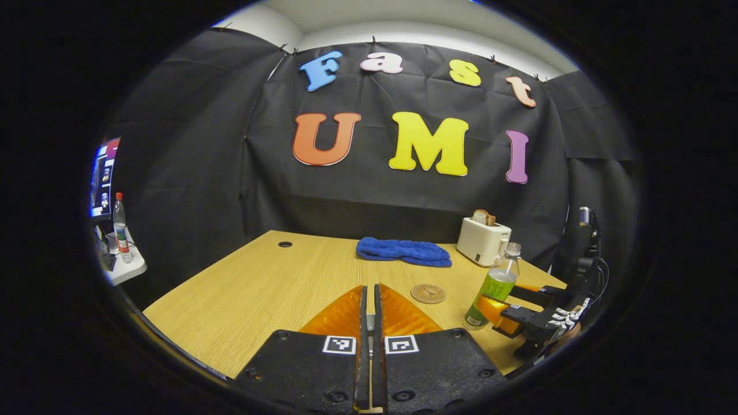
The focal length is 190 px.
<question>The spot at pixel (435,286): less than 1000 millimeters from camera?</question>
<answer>Yep.</answer>
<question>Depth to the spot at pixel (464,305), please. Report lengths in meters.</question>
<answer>About 0.335 meters from the camera.</answer>
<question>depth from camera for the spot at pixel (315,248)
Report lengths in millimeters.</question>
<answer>The camera is 634 millimeters from the spot at pixel (315,248).</answer>
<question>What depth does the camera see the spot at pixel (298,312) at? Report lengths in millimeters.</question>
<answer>It's about 288 millimeters away.</answer>
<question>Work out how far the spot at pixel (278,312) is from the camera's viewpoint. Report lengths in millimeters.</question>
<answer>It's about 274 millimeters away.</answer>
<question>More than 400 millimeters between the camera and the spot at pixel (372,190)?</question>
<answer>Yep.</answer>
